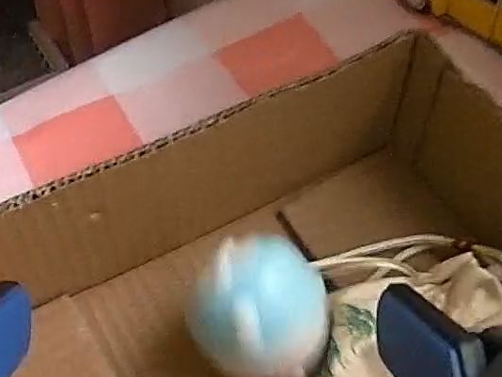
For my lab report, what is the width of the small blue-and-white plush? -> 0.046m.
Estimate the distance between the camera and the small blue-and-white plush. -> 0.207m.
